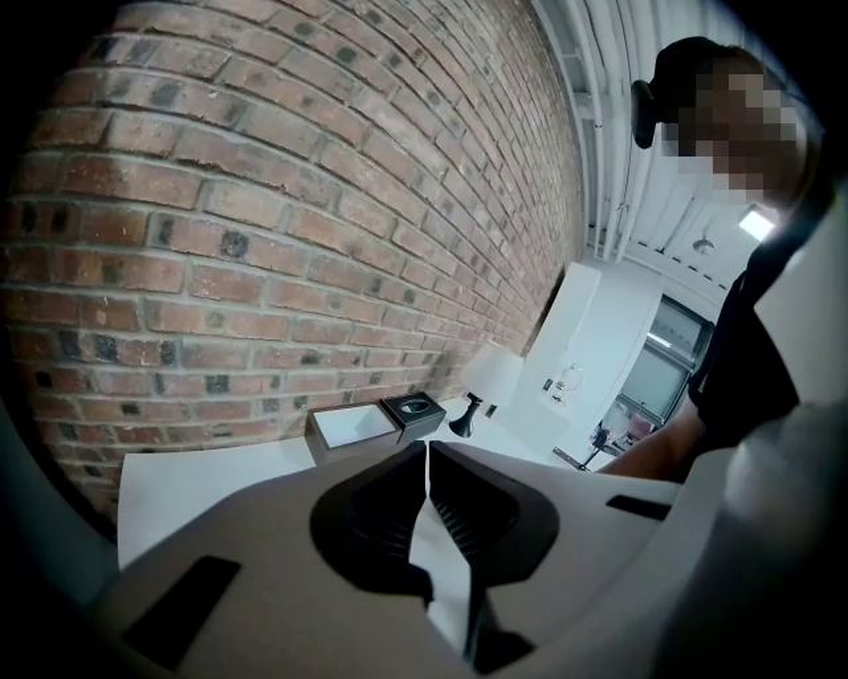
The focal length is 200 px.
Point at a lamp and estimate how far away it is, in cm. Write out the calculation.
Pixel: (490, 375)
Edges: (461, 381), (505, 403)
Size in pixels = sqrt((505 - 461)**2 + (403 - 381)**2) = 49 px
True size ~ 16.7 cm
Distance from the camera = focal length * true size / size in pixels = 200 * 16.7 / 49 = 68.2 cm
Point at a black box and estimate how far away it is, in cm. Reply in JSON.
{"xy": [419, 415], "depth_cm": 57.5}
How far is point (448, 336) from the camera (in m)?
0.697
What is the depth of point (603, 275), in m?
2.015
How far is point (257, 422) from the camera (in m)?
0.335
